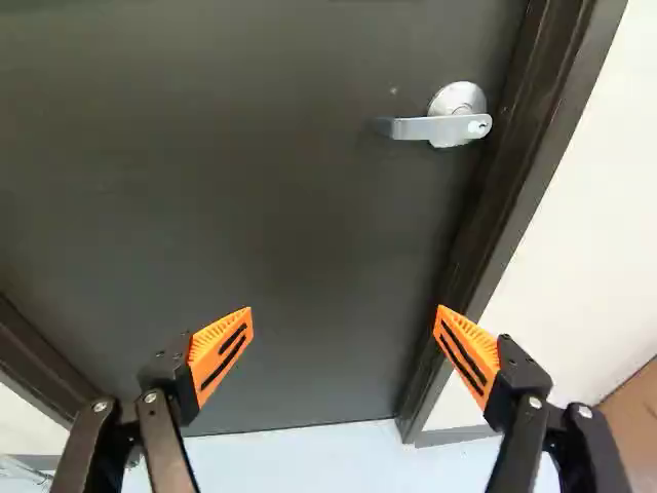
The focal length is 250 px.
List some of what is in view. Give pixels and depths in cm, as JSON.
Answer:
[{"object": "handle", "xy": [436, 127], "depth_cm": 29.6}]

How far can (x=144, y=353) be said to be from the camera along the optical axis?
58.4 centimetres

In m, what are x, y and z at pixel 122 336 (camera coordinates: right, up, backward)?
(-0.478, -0.178, -0.543)

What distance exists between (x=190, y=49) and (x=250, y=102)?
83mm

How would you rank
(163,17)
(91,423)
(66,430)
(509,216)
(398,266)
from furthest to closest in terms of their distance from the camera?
1. (66,430)
2. (398,266)
3. (509,216)
4. (163,17)
5. (91,423)

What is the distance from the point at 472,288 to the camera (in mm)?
444

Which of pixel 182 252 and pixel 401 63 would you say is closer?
pixel 401 63

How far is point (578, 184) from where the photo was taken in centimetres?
35.8

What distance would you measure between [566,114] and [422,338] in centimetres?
51.8

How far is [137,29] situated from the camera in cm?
27.3

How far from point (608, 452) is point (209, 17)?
46.0cm

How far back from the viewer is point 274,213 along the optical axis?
0.41 metres

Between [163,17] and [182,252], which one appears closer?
[163,17]

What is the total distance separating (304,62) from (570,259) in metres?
0.54

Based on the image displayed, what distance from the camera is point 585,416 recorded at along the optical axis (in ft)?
0.31

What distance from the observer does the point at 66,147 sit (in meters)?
0.33

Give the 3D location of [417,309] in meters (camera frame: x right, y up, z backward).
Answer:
(0.189, -0.124, -0.578)

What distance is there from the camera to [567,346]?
59.6 cm
